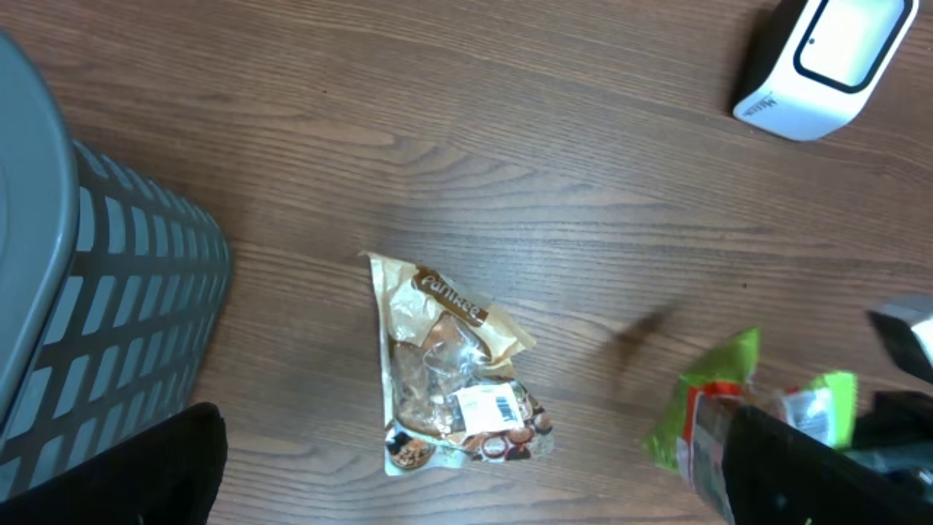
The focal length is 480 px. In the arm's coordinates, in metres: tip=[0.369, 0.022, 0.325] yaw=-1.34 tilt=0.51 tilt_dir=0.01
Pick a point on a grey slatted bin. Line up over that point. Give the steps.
Grey slatted bin: pixel (114, 253)
Where the gripper would land: (423, 317)
Offset right in the picture ≈ -0.143 m
Offset up in the picture ≈ 0.042 m
Picture right, in the arm's axes = (cos(yaw), sin(yaw)) = (cos(-1.34), sin(-1.34)) = (0.229, -0.973)
Picture up, in the arm's axes = (-sin(yaw), cos(yaw)) = (0.973, 0.229)
Move = offset right × picture right + offset up × picture up = -0.143 × (0.229, -0.973) + 0.042 × (0.973, 0.229) = (0.008, 0.149) m
Target = tip + move = (0.369, 0.022) + (0.008, 0.149) = (0.377, 0.171) m
Length of the move = √(0.008² + 0.149²) = 0.149 m
Lined up already (within 0.02 m)? 0.149 ≥ 0.02, so no
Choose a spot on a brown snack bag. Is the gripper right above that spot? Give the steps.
Brown snack bag: pixel (464, 416)
Where the gripper would land: (423, 317)
Offset right in the picture ≈ 0.034 m
Offset up in the picture ≈ -0.080 m
Picture right, in the arm's axes = (cos(yaw), sin(yaw)) = (cos(-1.34), sin(-1.34)) = (0.229, -0.973)
Picture up, in the arm's axes = (-sin(yaw), cos(yaw)) = (0.973, 0.229)
Move = offset right × picture right + offset up × picture up = 0.034 × (0.229, -0.973) + (-0.080) × (0.973, 0.229) = (-0.070, -0.051) m
Target = tip + move = (0.369, 0.022) + (-0.070, -0.051) = (0.299, -0.029) m
Length of the move = √((-0.070)² + (-0.051)²) = 0.087 m
Lined up (within 0.02 m)? 0.087 ≥ 0.02, so no
